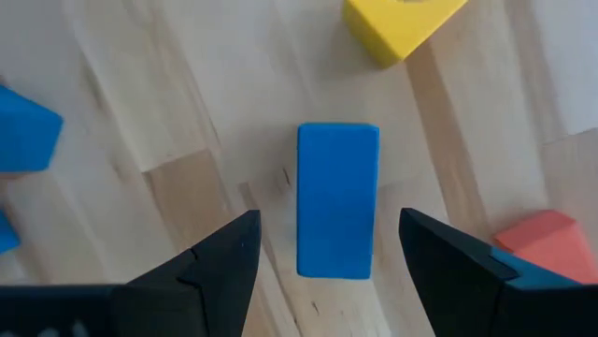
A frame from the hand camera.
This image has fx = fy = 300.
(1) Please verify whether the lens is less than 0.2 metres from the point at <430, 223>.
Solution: yep
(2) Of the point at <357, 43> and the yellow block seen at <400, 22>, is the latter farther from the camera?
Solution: nope
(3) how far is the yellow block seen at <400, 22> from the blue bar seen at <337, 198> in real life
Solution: 0.064 metres
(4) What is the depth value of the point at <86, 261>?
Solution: 0.164 metres
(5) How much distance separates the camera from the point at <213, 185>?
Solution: 0.151 metres
